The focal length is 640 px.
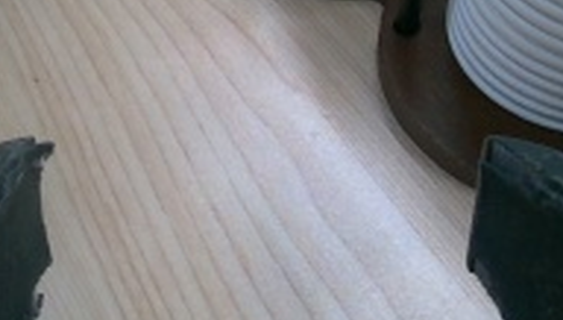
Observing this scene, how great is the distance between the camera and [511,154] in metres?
0.094

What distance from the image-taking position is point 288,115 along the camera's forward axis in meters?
0.210

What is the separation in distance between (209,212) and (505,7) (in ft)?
0.327

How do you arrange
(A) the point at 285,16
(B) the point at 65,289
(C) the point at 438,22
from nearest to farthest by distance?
(B) the point at 65,289, (C) the point at 438,22, (A) the point at 285,16

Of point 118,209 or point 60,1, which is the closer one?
point 118,209

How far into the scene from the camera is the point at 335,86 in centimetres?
21.4

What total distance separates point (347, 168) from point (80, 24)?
11.4 centimetres

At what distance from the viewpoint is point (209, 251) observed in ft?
0.620

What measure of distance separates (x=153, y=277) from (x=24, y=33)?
0.368 ft

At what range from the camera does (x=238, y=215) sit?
0.637ft

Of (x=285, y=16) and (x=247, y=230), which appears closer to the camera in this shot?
(x=247, y=230)

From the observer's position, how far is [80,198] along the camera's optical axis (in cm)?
19.9

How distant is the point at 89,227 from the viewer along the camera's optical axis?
194 millimetres

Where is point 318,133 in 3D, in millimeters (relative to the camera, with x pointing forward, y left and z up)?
(206, -11, 8)

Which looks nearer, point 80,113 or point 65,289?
point 65,289

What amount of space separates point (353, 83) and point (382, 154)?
27 mm

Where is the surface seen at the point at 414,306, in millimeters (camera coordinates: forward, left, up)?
(180, -36, -40)

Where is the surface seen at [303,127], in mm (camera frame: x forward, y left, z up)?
(207, -7, 10)

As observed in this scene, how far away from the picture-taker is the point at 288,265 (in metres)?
0.186

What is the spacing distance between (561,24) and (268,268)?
9.8 cm

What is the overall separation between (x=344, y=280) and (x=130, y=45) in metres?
0.113

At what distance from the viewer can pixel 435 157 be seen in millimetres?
195

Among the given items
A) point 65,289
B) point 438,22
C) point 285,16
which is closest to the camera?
point 65,289
